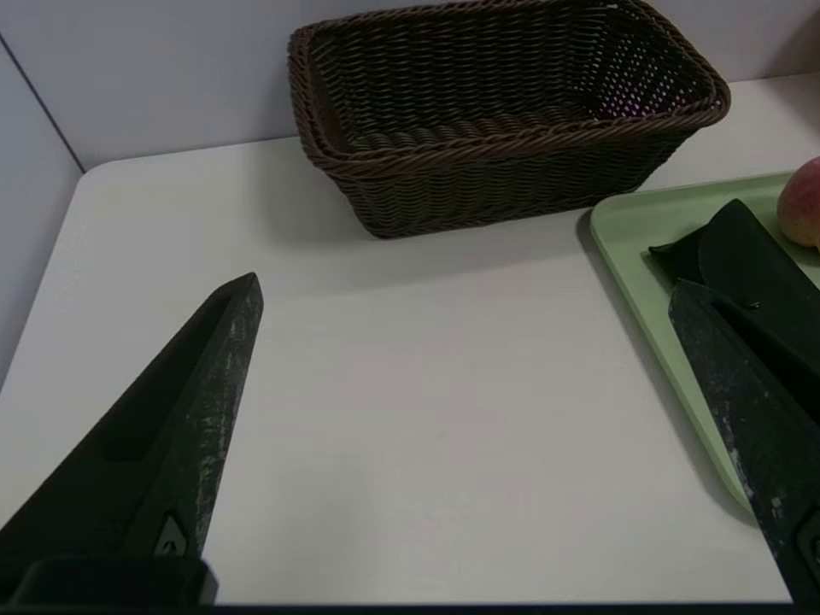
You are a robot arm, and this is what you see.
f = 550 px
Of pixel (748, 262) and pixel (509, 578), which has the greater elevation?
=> Pixel (748, 262) is higher.
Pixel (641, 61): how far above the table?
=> Its height is 7.4 centimetres.
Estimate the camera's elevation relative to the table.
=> The camera is at 30.3 centimetres.
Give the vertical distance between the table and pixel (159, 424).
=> It's 23.3 centimetres up.
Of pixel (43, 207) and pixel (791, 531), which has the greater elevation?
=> It's pixel (791, 531).
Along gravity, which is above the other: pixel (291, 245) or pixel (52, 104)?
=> Pixel (52, 104) is higher.
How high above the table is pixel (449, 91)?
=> It's 3.9 centimetres up.
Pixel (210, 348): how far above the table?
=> It's 22.7 centimetres up.
